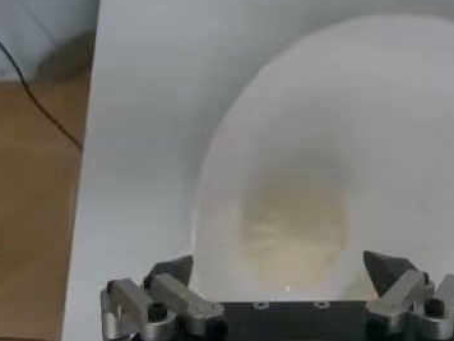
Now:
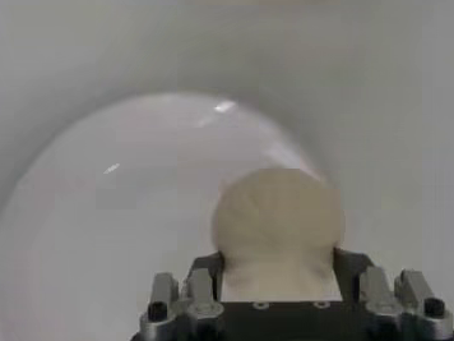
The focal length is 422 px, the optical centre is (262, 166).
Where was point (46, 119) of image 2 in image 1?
[250, 42]
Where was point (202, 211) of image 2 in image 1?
[415, 164]
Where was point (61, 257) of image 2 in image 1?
[261, 202]
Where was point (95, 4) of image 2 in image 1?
out of view
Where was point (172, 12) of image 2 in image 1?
out of view
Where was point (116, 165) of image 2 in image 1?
[326, 100]
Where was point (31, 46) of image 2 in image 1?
out of view
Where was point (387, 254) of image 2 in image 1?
out of view
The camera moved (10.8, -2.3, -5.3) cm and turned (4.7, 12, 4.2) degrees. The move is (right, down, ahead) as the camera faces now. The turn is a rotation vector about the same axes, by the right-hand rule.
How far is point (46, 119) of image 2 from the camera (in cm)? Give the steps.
In image 1: (250, 42)
Lens distortion: small
Corrected for the turn = (250, 42) rotated by (-4.7, -12, -4.2) degrees = (153, 80)
Disparity in x = 153 − 46 = 107 px
Pixels from centre = 153 − 262 = -109 px
Depth = (focal length × move right − pixels from centre × move ahead) / disparity = (422 × 10.8 − (-109) × (-5.3)) / 107 = (4557.6 − 577.7) / 107 = 3979.9 / 107 = 37.2 cm
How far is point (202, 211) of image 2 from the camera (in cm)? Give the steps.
In image 1: (415, 164)
Lens distortion: small
Corrected for the turn = (415, 164) rotated by (-4.7, -12, -4.2) degrees = (322, 190)
Disparity in x = 322 − 202 = 120 px
Pixels from centre = 322 − 262 = 60 px
Depth = (focal length × move right − pixels from centre × move ahead) / disparity = (422 × 10.8 − 60 × (-5.3)) / 120 = (4557.6 − (-318)) / 120 = 4875.6 / 120 = 40.6 cm
